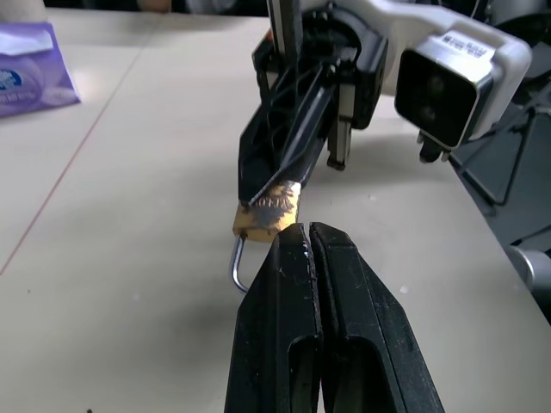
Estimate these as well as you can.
- What is the depth value of the brass padlock at x=267, y=214 (inches)? Answer in a sentence.
- I'd estimate 4.7 inches.
- Compute the depth of the point at x=245, y=348 in camera coordinates. In inches, please. Answer in a sentence.
- The depth is 2.4 inches.
- what is distance of the point at x=63, y=102 to the camera
In inches, please. Tell me briefly.
- Roughly 15.3 inches from the viewpoint.
- the depth at the point at x=325, y=335 (inches)? Tell me briefly.
- Somewhere near 2.5 inches.
- Which is further off, the point at x=384, y=256 or the point at x=377, y=336? Answer in a sentence.
- The point at x=384, y=256, it's more distant.
- Seen from the camera, which is farther off, the point at x=325, y=25 or the point at x=381, y=255? Answer in a sentence.
- It would be the point at x=381, y=255.
